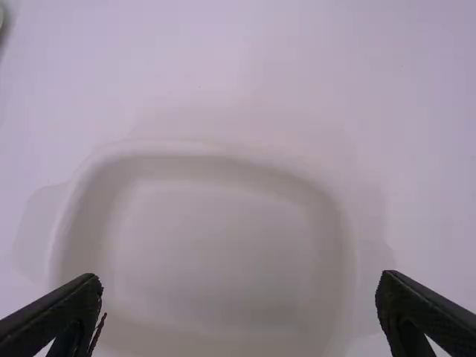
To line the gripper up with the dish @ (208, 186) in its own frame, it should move 1.0 inches left and 1.1 inches down.
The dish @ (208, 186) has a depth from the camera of 8.9 inches.
